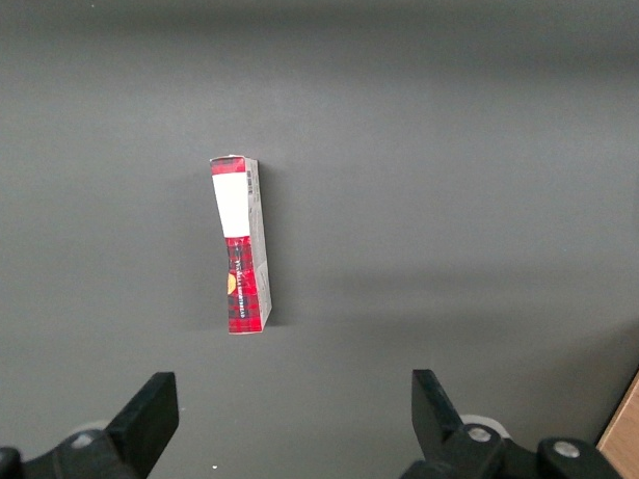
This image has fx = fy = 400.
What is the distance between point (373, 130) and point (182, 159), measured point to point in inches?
9.7 inches
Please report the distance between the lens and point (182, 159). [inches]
20.3 inches
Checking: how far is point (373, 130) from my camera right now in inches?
20.0 inches
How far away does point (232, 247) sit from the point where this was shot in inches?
18.7 inches
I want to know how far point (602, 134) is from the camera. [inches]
20.1 inches
